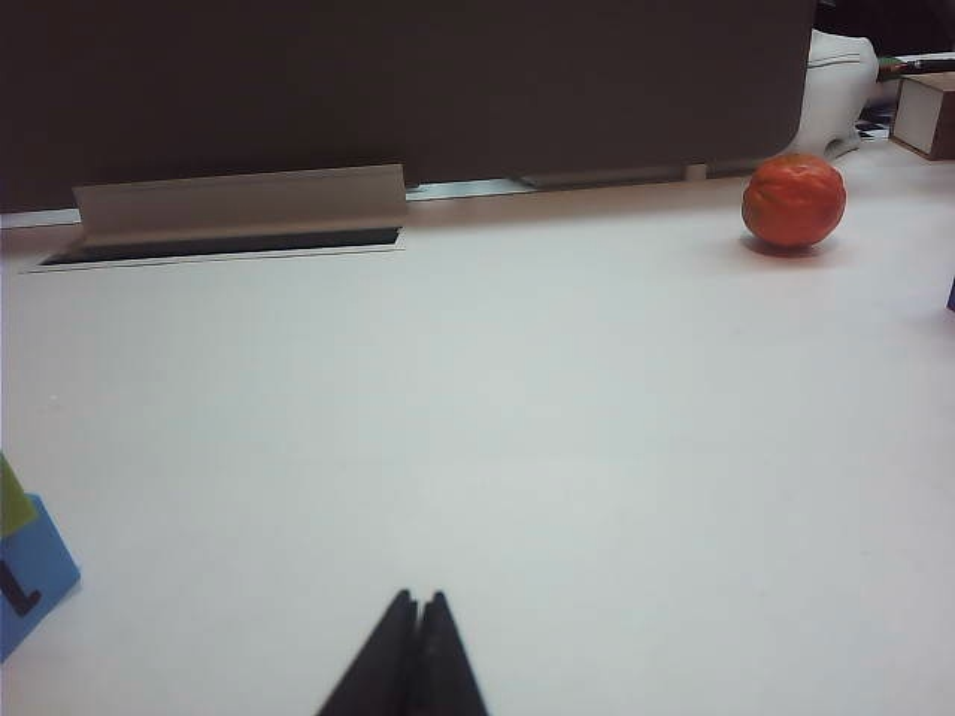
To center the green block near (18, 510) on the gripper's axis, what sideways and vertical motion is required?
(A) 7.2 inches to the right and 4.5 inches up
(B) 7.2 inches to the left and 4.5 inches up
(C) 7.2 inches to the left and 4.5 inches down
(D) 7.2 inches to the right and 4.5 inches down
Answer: C
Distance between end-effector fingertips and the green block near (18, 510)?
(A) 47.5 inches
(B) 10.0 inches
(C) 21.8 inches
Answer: B
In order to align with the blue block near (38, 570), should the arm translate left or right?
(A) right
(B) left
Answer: B
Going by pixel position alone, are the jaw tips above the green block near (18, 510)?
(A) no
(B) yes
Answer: A
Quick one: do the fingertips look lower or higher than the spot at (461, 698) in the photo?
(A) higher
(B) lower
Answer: A
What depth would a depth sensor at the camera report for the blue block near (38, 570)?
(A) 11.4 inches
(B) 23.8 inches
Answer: A
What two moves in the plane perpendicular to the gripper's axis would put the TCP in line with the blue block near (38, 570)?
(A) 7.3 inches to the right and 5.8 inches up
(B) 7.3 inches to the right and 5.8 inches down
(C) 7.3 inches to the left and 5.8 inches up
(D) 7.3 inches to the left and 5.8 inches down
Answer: D
